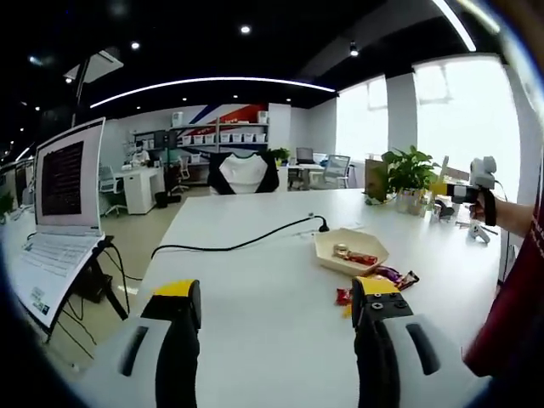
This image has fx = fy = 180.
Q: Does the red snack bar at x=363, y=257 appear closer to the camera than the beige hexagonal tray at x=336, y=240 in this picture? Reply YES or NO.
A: YES
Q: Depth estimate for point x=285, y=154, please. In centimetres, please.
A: 317cm
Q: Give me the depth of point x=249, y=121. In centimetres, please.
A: 473cm
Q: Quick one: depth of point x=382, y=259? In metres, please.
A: 0.36m
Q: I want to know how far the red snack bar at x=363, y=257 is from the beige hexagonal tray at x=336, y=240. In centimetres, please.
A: 12cm
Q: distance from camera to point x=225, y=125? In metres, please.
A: 4.48m
